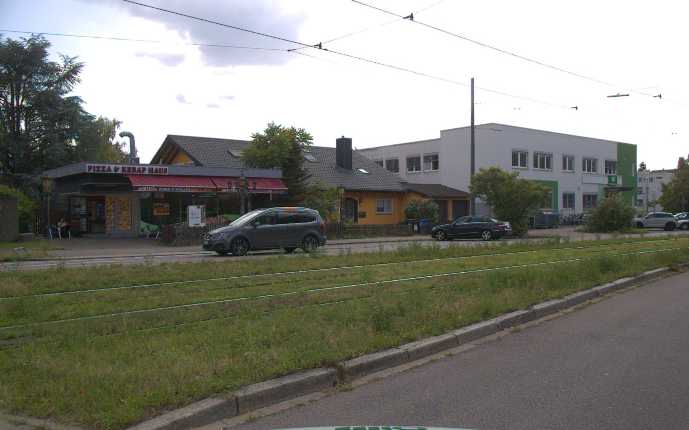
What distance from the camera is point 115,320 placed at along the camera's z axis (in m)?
8.19

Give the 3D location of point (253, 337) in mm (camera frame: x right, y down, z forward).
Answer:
(-1100, 1370, 6613)

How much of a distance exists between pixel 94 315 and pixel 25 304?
41.7 inches

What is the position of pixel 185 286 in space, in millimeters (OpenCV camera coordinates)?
(-3425, 1488, 12056)

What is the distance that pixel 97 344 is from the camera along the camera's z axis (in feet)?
19.5

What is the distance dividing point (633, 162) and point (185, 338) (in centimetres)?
7531

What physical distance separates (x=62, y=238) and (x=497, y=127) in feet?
124

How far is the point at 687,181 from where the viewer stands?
74231mm

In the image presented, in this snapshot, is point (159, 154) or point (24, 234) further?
point (159, 154)

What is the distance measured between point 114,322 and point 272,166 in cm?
3027

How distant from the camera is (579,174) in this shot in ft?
208

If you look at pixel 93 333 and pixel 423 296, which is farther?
pixel 423 296

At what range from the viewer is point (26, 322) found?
8.07 m

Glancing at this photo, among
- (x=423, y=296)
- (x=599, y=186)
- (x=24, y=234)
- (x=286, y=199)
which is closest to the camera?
(x=423, y=296)

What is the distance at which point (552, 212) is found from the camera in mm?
52078

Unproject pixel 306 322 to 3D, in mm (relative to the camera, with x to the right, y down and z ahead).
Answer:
(-558, 1362, 7449)

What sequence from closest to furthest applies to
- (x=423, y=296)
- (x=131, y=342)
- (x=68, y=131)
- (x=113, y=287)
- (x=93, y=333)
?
(x=131, y=342) < (x=93, y=333) < (x=423, y=296) < (x=113, y=287) < (x=68, y=131)

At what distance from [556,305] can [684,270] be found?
728cm

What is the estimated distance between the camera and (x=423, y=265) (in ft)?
52.4

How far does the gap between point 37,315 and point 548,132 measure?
189 ft

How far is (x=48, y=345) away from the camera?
21.0 feet

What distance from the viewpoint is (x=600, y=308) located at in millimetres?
8795
